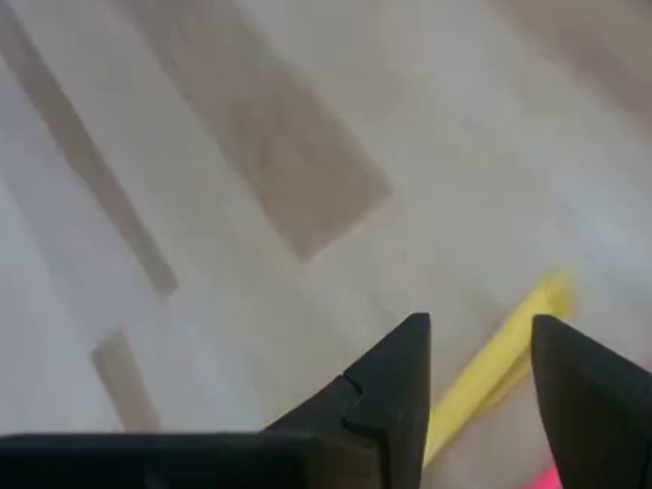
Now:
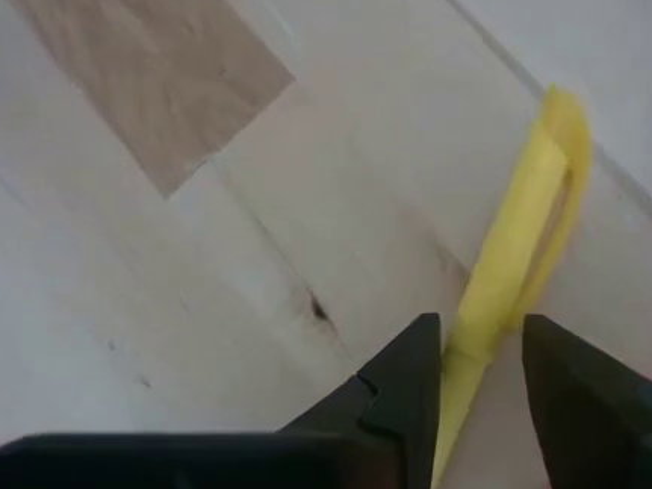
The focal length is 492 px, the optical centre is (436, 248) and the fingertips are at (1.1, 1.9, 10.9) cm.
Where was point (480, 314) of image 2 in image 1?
[500, 351]
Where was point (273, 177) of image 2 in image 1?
[376, 255]
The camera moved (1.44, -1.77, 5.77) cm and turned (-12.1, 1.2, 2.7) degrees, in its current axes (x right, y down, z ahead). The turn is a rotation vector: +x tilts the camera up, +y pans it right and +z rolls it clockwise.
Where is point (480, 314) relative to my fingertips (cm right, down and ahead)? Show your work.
Match in image 1: (500, 351)
Lens distortion: small
With the camera's turn undone = (500, 351) rotated by (12.1, -1.2, -2.7) degrees = (491, 243)
Parallax in y = 243 - 314 = -71 px
Pixels from centre = 243 - 248 = -5 px
Depth = (focal length · move down - pixels from centre · move ahead) / parallax = (492 · (-1.77) - (-5) · 5.77) / (-71) = (-870.84 - (-28.85)) / (-71) = -841.99 / (-71) = 11.9 cm
Right of the camera = (x - centre x) · depth / focal length = (480 - 436) · 11.9 / 492 = 1.1 cm
Down from the camera = (y - centre y) · depth / focal length = (314 - 248) · 11.9 / 492 = 1.6 cm
From the fingertips = (right, down, depth) - fingertips = (1.1, 1.6, 11.9) - (1.1, 1.9, 10.9) = (0.0, -0.3, 1.0) cm
Would closing now pinch that exact spot? maybe
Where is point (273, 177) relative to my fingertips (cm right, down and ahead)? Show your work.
Match in image 1: (376, 255)
Lens distortion: small
With the camera's turn undone = (376, 255) rotated by (12.1, -1.2, -2.7) degrees = (362, 153)
Parallax in x = 362 - 273 = 89 px
Pixels from centre = 362 - 436 = -74 px
Depth = (focal length · move right - pixels from centre · move ahead) / parallax = (492 · 1.44 - (-74) · 5.77) / 89 = (708.48 - (-426.98)) / 89 = 1135.46 / 89 = 12.8 cm
Right of the camera = (x - centre x) · depth / focal length = (273 - 436) · 12.8 / 492 = -4.2 cm
Down from the camera = (y - centre y) · depth / focal length = (177 - 248) · 12.8 / 492 = -1.8 cm
From the fingertips = (right, down, depth) - fingertips = (-4.2, -1.8, 12.8) - (1.1, 1.9, 10.9) = (-5.3, -3.7, 1.9) cm
Would closing now pinch that exact spot? no
